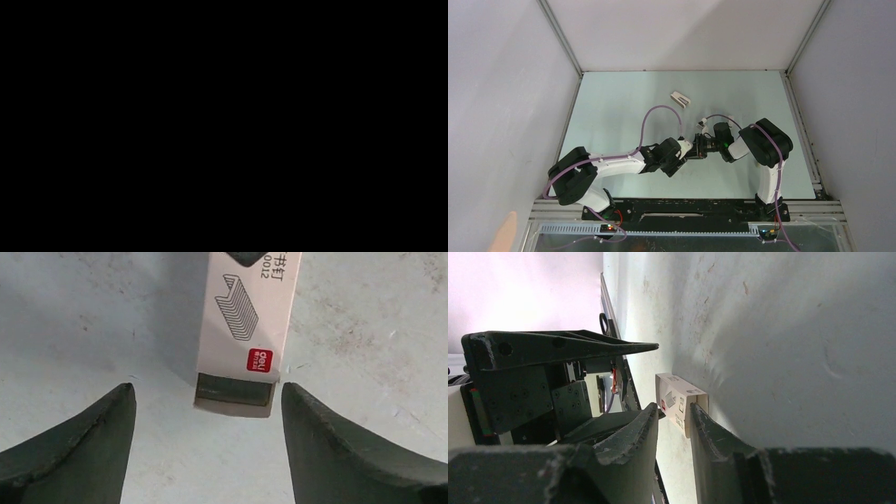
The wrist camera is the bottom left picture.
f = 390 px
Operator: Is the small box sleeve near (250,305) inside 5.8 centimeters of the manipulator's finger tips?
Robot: yes
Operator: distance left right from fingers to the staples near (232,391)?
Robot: 0.9 centimeters to the right
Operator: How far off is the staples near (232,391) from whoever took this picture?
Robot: 14.4 centimeters
